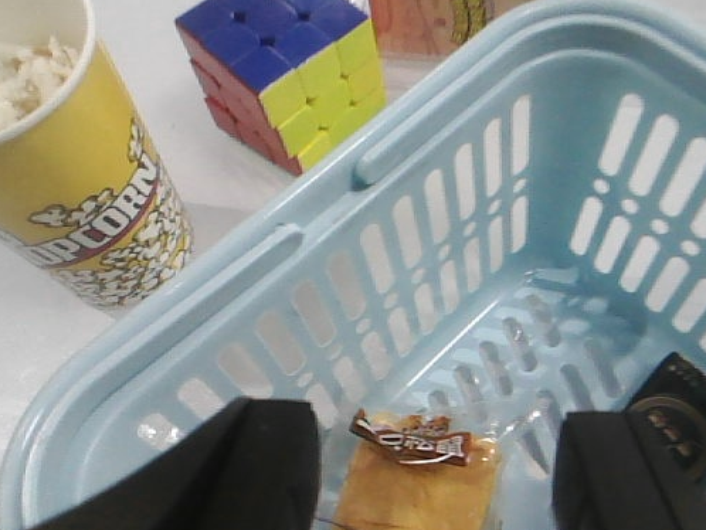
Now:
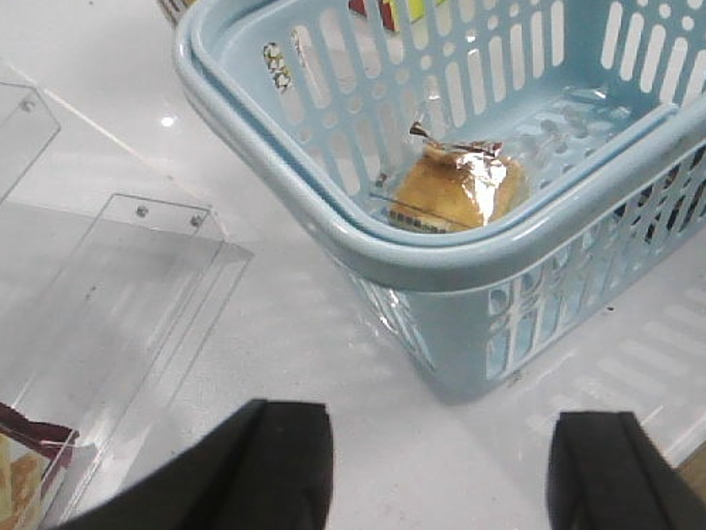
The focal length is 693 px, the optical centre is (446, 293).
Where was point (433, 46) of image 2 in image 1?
[372, 307]
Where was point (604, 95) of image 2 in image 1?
[574, 280]
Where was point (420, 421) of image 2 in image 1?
out of view
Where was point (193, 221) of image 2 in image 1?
hidden
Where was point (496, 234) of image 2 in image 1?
out of view
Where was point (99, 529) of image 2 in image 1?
on the gripper
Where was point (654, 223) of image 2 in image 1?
out of view
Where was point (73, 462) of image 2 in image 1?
out of view
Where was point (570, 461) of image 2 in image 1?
on the gripper
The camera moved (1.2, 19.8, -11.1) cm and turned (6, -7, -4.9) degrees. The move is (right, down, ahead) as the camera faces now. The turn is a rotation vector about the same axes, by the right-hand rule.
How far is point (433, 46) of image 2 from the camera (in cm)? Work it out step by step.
Match in image 1: (372, 307)
Lens distortion: small
Corrected for the turn = (372, 307) rotated by (-6, 7, 4.9) degrees = (453, 377)
Parallax in y = 377 - 46 = 331 px
Pixels from centre = 377 - 293 = 84 px
Depth = (focal length · move down - pixels from centre · move ahead) / parallax = (693 · 19.8 - 84 · (-11.1)) / 331 = (13721.4 - (-932.4)) / 331 = 14653.8 / 331 = 44.3 cm
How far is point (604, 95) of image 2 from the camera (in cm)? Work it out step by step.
Match in image 1: (574, 280)
Lens distortion: small
Corrected for the turn = (574, 280) rotated by (-6, 7, 4.9) degrees = (662, 369)
Parallax in y = 369 - 95 = 274 px
Pixels from centre = 369 - 293 = 76 px
Depth = (focal length · move down - pixels from centre · move ahead) / parallax = (693 · 19.8 - 76 · (-11.1)) / 274 = (13721.4 - (-843.6)) / 274 = 14565 / 274 = 53.2 cm
